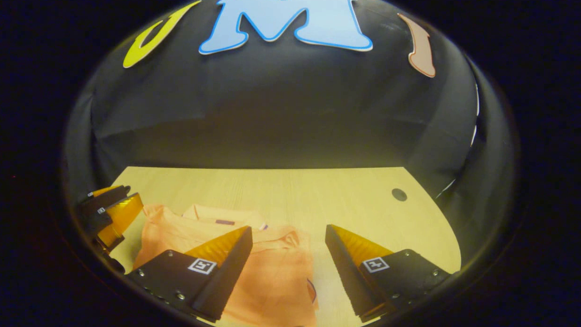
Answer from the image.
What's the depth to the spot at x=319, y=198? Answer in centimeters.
33.4 cm
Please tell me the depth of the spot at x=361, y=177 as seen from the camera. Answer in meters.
0.403 m
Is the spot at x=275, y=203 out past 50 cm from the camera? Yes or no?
no
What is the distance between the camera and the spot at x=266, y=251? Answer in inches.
8.3 in
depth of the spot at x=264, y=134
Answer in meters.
0.331 m
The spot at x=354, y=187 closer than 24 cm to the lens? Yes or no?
no
